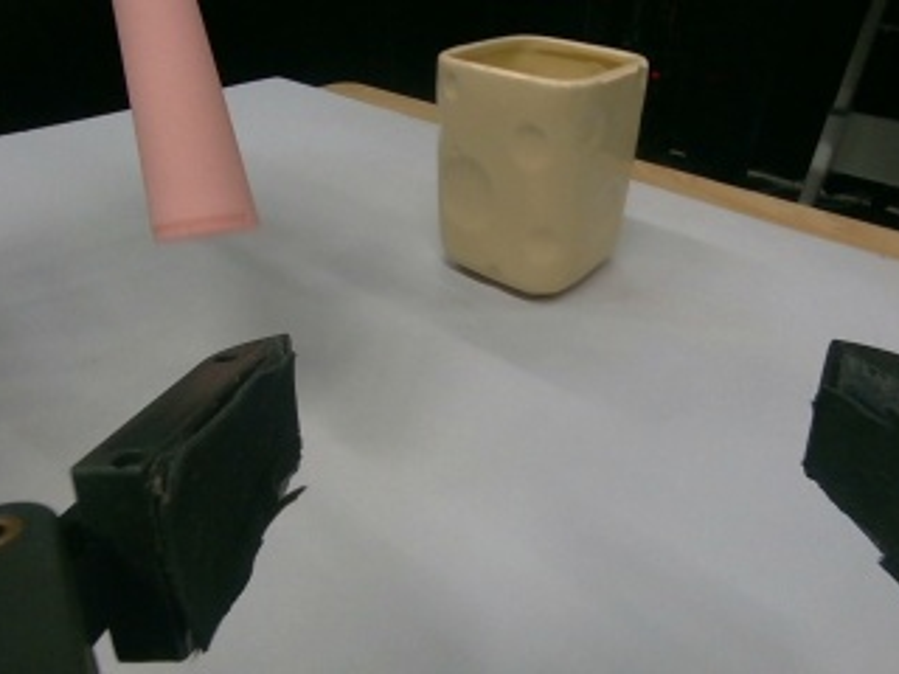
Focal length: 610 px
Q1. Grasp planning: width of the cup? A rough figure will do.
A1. 4 inches

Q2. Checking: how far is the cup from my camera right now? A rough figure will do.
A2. 11 inches

